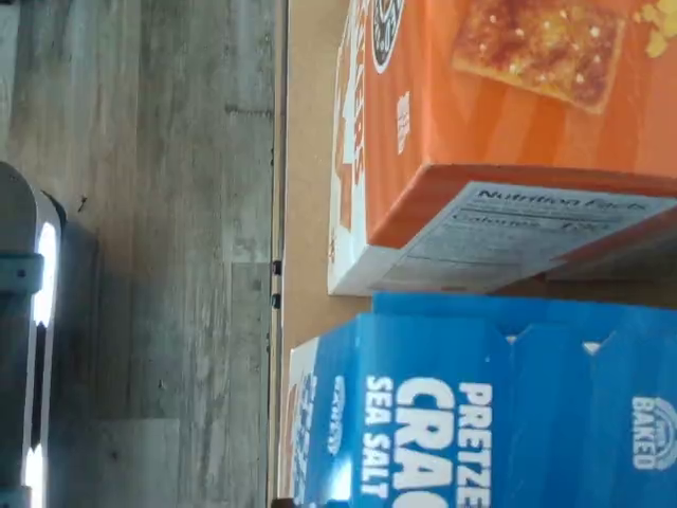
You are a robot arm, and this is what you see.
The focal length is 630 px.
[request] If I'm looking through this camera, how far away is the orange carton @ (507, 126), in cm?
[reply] 12.7 centimeters
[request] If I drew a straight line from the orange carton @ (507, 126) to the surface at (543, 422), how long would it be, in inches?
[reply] 2.2 inches
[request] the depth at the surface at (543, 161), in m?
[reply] 0.126 meters
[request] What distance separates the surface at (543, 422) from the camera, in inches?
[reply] 4.6 inches
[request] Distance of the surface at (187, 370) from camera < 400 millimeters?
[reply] No
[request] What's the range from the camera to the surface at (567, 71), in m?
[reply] 0.129 meters
